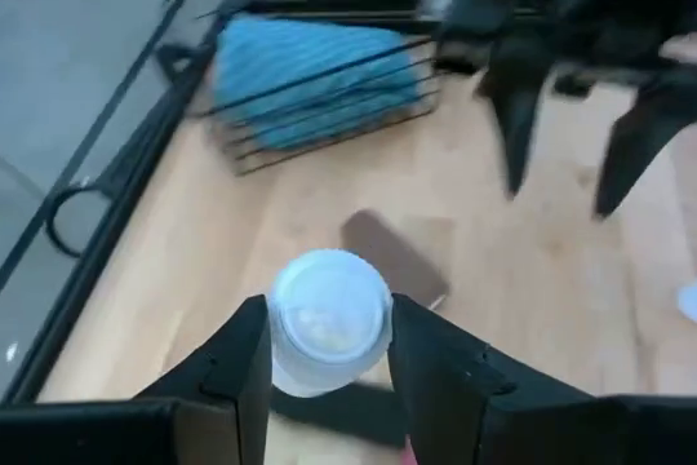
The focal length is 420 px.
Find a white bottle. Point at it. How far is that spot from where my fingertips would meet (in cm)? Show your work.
Where the fingertips would meet: pixel (328, 310), depth ≈ 11.0 cm
White bottle: pixel (328, 320), depth ≈ 9.7 cm
Ahead = object depth − fingertip depth = 9.7 − 11.0 = -1.3 cm
Right of the fingertips ≈ -0.1 cm
Down from the fingertips ≈ 0.0 cm
Straight-line distance = √(ahead² + right² + down²) = √((-1.3)² + (-0.1)² + 0.0²) = 1.3 cm
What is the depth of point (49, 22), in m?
2.42
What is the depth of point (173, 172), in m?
0.50
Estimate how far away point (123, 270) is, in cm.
43.8
